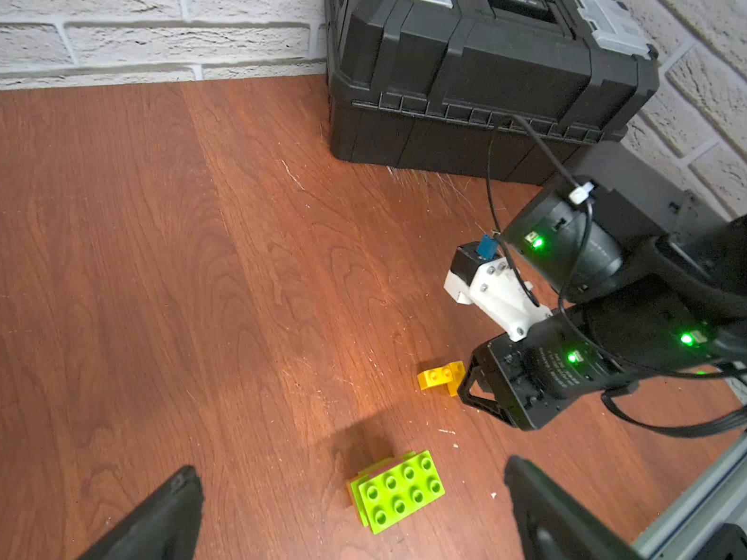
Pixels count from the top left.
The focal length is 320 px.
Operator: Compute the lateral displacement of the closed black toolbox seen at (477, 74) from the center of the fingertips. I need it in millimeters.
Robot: right by 136 mm
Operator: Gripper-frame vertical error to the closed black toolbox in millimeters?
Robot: up by 133 mm
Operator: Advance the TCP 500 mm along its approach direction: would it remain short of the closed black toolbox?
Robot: no
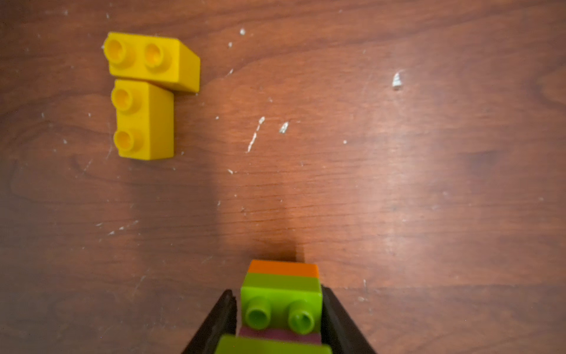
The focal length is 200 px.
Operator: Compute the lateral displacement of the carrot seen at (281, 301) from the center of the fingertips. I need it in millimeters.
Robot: right by 1 mm
